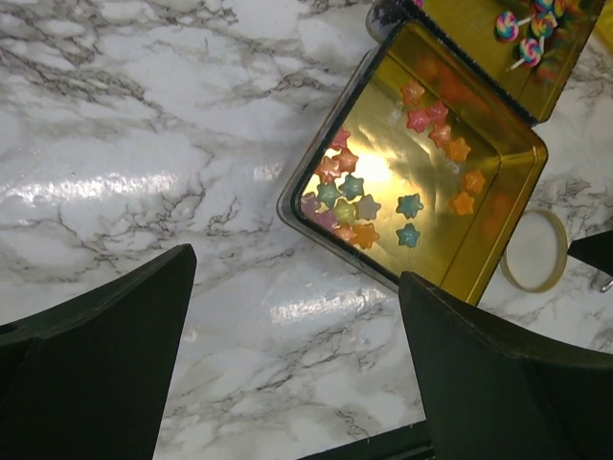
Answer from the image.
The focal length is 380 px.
The z-distance from the camera to pixel (57, 77) is 243 millimetres.
The camera depth at pixel (493, 136) is 346 millimetres.
The estimated depth of pixel (443, 350) from the camera is 100 millimetres.
The camera's distance to pixel (42, 331) comes out to 79 millimetres.
By my estimate, pixel (194, 74) is 271 millimetres from the camera.
Along the camera's viewing axis, pixel (387, 105) is 318 millimetres out.
distance from pixel (493, 136) to pixel (387, 105) is roughly 110 millimetres
